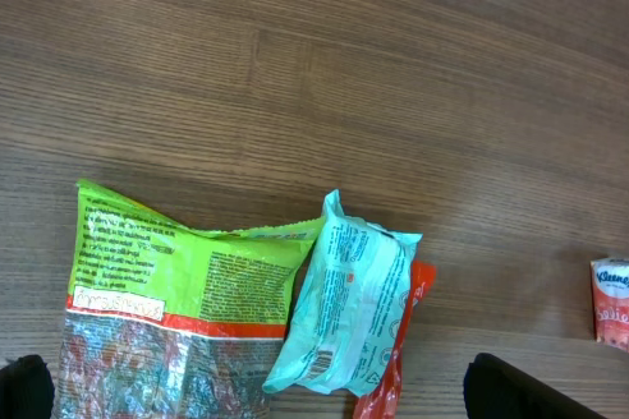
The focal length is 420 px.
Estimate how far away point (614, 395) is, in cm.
36.3
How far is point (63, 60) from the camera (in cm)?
23.5
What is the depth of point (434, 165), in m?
0.303
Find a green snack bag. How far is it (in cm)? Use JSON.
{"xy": [178, 298], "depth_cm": 23.0}
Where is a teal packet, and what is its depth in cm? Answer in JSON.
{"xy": [334, 357], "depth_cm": 24.8}
